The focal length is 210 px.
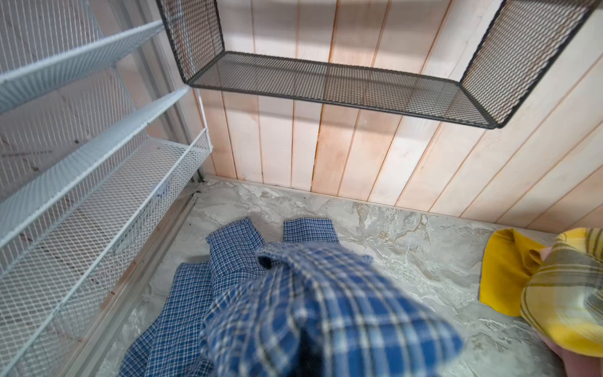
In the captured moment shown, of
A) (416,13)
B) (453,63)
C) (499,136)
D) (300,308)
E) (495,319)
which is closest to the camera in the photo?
(300,308)

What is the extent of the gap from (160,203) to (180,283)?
4.40 inches

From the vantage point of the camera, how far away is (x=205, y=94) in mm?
393

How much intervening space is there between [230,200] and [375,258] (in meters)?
0.31

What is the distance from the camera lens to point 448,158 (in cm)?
40.1

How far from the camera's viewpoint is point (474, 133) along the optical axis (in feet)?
1.20

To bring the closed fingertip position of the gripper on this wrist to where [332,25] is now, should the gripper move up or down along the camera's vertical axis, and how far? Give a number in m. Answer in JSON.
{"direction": "up", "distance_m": 0.265}

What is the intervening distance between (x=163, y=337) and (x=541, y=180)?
2.187ft

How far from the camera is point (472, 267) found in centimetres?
38.1

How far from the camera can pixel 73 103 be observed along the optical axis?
233 millimetres

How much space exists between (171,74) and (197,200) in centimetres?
22.6

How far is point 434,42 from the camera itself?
0.29 m

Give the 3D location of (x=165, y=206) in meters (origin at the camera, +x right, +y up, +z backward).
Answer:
(-0.174, -0.017, -0.282)

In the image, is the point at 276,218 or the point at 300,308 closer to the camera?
the point at 300,308

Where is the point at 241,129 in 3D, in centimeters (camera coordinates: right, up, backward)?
(-11.2, 12.1, -43.1)

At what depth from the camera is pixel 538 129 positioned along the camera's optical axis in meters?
0.34

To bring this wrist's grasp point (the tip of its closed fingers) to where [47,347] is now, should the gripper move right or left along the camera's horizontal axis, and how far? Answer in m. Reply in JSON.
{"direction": "left", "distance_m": 0.194}

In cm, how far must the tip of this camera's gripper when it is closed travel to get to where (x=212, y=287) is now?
24.6

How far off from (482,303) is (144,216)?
518 millimetres

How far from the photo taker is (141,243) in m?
0.25

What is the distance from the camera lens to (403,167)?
428 mm

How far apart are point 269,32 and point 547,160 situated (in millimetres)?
515

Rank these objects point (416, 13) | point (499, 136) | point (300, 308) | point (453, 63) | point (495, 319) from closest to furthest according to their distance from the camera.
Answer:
point (300, 308), point (416, 13), point (453, 63), point (495, 319), point (499, 136)

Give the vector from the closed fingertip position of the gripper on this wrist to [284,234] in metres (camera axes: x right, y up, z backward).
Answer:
(-0.023, -0.023, -0.311)

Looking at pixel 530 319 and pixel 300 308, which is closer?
pixel 300 308

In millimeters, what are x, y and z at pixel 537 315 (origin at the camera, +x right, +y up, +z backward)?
(322, -152, -281)

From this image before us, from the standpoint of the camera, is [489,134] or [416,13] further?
[489,134]
